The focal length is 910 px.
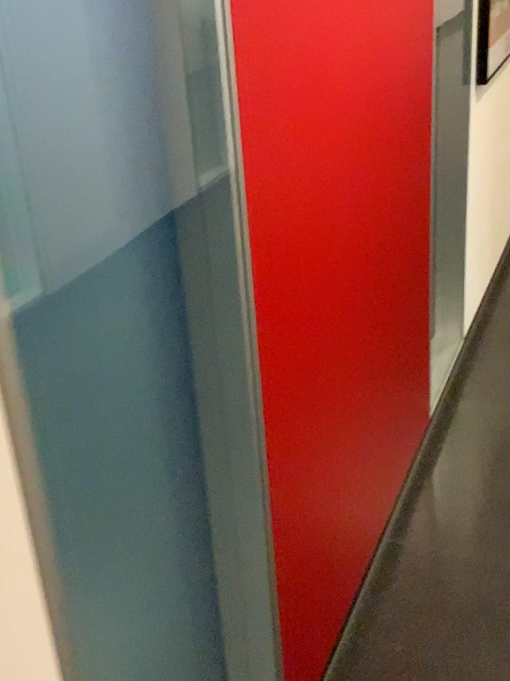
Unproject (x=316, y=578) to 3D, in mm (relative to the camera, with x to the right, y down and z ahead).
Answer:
(112, 430, 1659)

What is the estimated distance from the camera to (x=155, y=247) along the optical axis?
3.72 ft

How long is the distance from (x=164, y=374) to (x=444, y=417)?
150cm

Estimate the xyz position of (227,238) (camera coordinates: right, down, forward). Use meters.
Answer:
(-0.03, -0.12, 1.11)

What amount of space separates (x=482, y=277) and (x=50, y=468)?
7.96 ft

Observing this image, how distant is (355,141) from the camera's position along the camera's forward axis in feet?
5.08

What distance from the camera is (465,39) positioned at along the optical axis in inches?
92.5

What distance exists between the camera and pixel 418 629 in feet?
6.04

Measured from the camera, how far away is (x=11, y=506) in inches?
29.1

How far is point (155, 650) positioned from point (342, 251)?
0.70 m

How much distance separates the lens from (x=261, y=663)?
1437 millimetres

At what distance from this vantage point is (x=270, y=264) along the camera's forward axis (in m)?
1.22

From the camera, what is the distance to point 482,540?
81.5 inches

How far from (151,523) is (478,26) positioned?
6.07 feet

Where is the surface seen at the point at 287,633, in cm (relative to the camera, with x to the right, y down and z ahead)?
(5, 47, 148)

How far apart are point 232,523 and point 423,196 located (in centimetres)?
108

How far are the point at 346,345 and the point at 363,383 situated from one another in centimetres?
16

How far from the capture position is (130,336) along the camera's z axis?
1.12m
